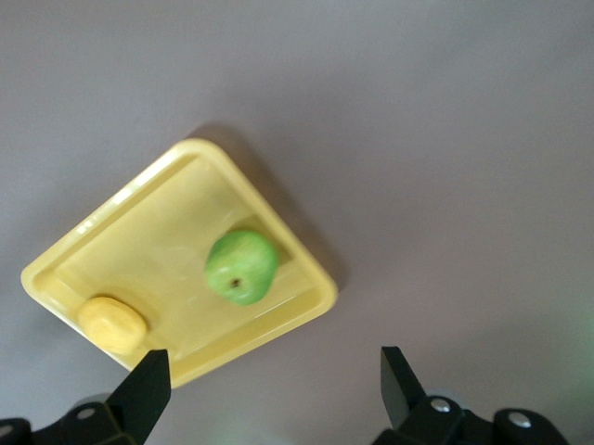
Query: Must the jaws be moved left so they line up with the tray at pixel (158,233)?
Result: yes
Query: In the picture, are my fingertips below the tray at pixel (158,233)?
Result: Yes.
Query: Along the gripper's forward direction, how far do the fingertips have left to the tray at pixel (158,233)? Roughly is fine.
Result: 0.27 meters from the fingertips.
